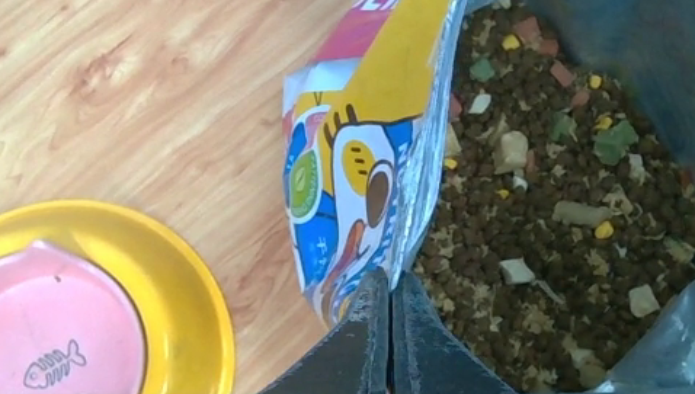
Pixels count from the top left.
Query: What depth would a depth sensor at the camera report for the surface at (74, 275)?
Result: 40.4 centimeters.
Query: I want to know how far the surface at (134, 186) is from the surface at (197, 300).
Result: 9.3 centimeters.
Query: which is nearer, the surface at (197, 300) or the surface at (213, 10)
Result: The surface at (197, 300).
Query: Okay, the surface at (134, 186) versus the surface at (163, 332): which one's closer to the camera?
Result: The surface at (163, 332).
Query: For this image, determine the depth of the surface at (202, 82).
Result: 46.0 centimeters.
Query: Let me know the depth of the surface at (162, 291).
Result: 38.9 centimeters.
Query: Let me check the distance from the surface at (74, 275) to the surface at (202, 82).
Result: 15.7 centimeters.
